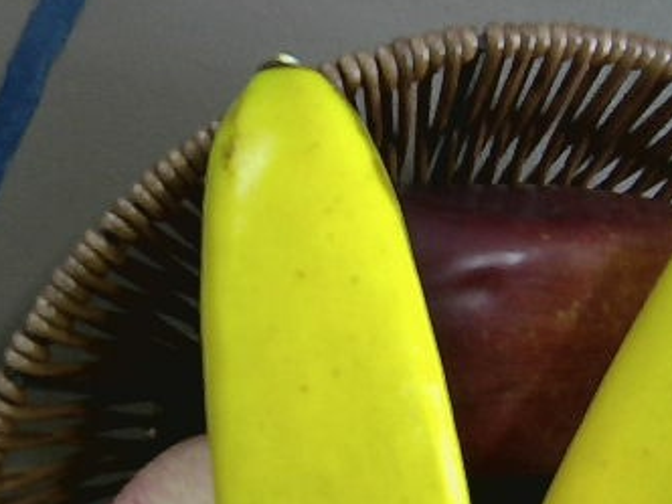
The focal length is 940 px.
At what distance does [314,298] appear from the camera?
0.13 meters

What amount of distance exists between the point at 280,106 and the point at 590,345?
0.244ft

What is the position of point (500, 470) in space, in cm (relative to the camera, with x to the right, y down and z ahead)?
(3.1, 4.1, 18.0)

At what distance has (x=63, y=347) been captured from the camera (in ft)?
0.61

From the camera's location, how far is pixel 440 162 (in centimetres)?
21.1

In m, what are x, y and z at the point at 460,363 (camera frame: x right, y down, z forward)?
(0.023, 0.020, 0.174)

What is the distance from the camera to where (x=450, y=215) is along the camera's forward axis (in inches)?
7.09

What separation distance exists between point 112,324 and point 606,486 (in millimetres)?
100

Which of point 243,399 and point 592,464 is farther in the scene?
point 592,464

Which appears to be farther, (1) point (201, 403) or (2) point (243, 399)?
(1) point (201, 403)

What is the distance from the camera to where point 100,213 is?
0.22m

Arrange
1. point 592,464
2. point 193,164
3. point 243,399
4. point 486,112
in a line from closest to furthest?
point 243,399 < point 592,464 < point 193,164 < point 486,112

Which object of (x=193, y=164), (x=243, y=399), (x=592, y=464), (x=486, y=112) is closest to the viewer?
(x=243, y=399)

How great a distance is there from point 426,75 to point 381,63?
1.0 cm

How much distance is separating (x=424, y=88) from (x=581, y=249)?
0.04 metres

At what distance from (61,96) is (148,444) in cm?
8.4

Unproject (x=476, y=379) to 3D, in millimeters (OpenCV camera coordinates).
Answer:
(26, 23, 175)

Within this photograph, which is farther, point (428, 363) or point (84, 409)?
point (84, 409)

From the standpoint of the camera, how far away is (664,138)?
20.9 cm

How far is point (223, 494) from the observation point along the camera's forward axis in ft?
0.45

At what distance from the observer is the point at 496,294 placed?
0.17 m

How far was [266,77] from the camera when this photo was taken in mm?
156

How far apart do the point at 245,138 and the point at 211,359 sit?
35mm
